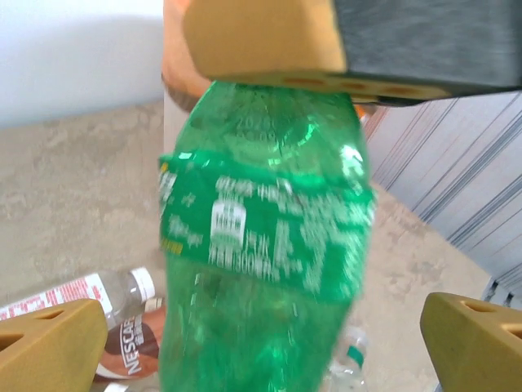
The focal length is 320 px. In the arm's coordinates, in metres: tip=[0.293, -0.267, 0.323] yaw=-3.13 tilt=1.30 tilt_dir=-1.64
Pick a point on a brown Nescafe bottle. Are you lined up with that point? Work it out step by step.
Brown Nescafe bottle: at (121, 347)
Going straight down, the gripper lands at: (260, 310)
Gap right in the image ≈ -0.064 m
Gap up in the image ≈ 0.072 m (measured in the arm's xy plane; from this camera angle, the point appears below the landing spot)
Image right, in the arm's axes = (cos(yaw), sin(yaw)) = (cos(-3.13), sin(-3.13)) = (-1.000, -0.012)
Image up, in the arm's axes = (-sin(yaw), cos(yaw)) = (0.012, -1.000)
Move = gap right * image right + gap up * image up = -0.064 * (-1.000, -0.012) + 0.072 * (0.012, -1.000) = (0.065, -0.071) m
Goal = tip + move = (0.293, -0.267) + (0.065, -0.071) = (0.358, -0.338) m
Length of the move = sqrt(0.065^2 + (-0.071)^2) = 0.096 m
Lined up (within 0.02 m)? 0.096 >= 0.02, so no
